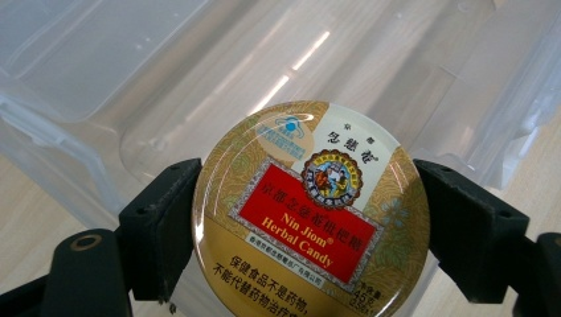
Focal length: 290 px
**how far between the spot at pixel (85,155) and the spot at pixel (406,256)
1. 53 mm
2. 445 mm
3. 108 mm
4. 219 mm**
4. 219 mm

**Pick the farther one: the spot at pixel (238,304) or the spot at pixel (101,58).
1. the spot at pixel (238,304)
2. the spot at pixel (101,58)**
2. the spot at pixel (101,58)

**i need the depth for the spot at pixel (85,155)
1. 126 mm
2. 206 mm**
2. 206 mm

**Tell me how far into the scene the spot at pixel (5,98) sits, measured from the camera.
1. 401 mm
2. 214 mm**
2. 214 mm

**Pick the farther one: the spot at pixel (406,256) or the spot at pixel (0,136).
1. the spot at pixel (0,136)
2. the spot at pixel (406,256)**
1. the spot at pixel (0,136)

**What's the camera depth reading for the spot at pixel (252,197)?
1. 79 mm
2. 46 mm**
1. 79 mm

